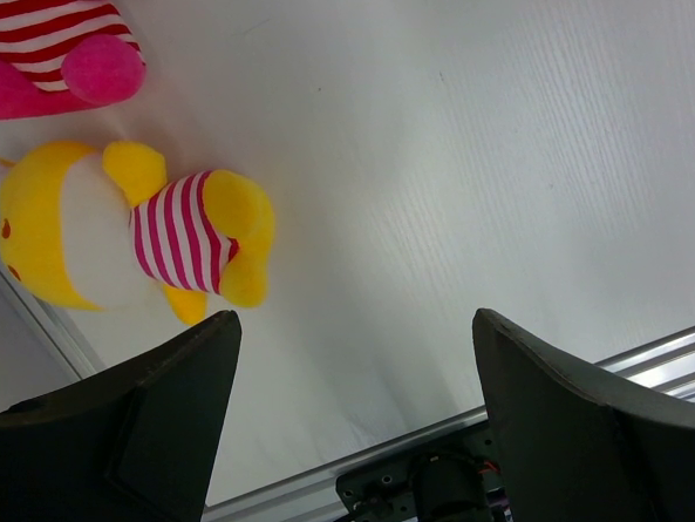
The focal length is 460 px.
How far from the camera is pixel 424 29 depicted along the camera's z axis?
311 millimetres

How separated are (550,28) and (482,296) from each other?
0.657 ft

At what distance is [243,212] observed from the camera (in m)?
0.286

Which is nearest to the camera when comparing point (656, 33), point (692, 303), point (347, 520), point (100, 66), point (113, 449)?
point (113, 449)

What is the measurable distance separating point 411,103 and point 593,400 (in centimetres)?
28.5

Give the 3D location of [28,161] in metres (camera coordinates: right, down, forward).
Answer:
(-0.193, -0.060, 0.277)

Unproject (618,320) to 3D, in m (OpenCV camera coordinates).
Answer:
(0.229, 0.050, 0.381)

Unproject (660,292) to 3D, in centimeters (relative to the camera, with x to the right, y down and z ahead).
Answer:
(25.9, 2.6, 37.3)

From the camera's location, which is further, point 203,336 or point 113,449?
point 203,336

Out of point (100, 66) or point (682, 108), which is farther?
point (682, 108)

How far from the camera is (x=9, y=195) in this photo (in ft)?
0.903

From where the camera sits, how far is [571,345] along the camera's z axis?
0.389 meters

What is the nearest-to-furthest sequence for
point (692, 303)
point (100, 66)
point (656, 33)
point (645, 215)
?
point (100, 66) < point (656, 33) < point (645, 215) < point (692, 303)

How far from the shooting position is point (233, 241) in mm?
299

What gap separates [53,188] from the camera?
0.268 m

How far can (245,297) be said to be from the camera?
306mm

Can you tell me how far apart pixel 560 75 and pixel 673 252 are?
0.564ft

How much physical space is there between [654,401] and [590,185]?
31.2 cm

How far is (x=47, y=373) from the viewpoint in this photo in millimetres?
429

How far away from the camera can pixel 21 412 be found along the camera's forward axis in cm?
6.9

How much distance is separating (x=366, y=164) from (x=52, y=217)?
0.676 ft

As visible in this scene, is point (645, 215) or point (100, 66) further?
point (645, 215)

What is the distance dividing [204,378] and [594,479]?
0.087 metres
